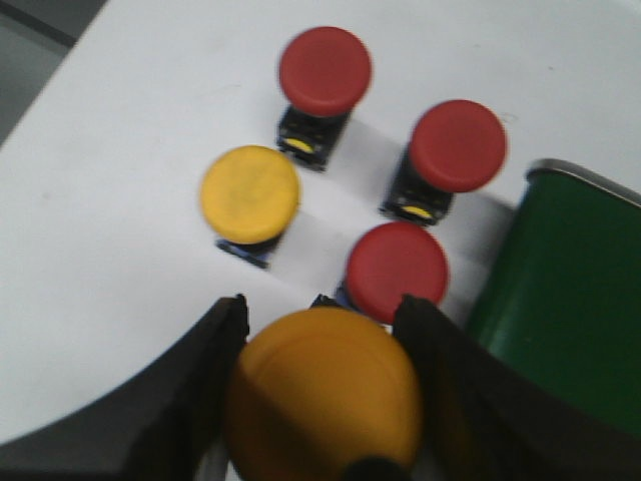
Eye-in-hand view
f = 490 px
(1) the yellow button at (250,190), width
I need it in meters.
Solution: 0.036 m
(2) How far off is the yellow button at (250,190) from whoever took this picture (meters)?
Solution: 0.182 m
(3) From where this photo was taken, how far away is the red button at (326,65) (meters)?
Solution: 0.195 m
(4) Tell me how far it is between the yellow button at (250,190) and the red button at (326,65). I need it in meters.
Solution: 0.059 m
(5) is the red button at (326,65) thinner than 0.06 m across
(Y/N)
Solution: Y
